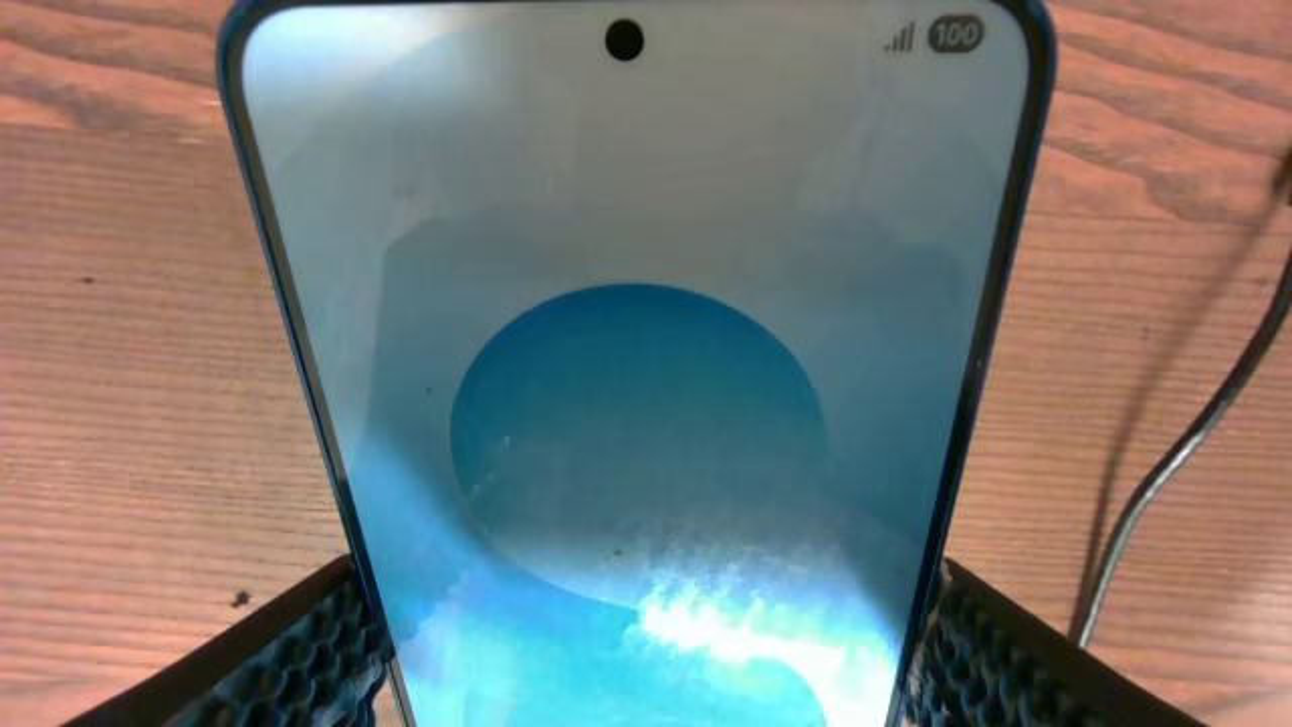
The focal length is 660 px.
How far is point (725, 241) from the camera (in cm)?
6.6
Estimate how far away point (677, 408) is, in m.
0.07
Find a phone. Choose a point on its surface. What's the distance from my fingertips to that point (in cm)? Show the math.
Where the fingertips would meet: pixel (644, 597), depth ≈ 9.5 cm
Phone: pixel (638, 215), depth ≈ 6.5 cm
Ahead = object depth - fingertip depth = 6.5 - 9.5 = -3.0 cm
Right of the fingertips ≈ 0.0 cm
Down from the fingertips ≈ -4.8 cm
Straight-line distance = √(ahead² + right² + down²) = √((-3.0)² + 0.0² + (-4.8)²) = 5.7 cm
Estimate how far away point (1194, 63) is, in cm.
18.3
